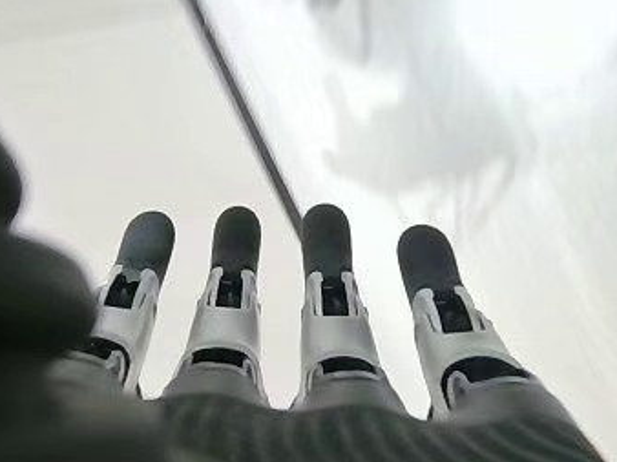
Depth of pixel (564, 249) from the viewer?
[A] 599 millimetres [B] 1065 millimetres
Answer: A
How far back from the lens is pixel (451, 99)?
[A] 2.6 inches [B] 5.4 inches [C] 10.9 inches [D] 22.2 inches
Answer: D
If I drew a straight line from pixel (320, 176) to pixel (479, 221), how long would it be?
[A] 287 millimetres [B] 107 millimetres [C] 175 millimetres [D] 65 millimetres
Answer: C
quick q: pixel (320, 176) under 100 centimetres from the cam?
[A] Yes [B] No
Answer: A
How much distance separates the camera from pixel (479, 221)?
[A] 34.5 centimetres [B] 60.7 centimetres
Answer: B
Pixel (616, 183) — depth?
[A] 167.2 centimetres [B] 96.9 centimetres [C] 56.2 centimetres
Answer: C
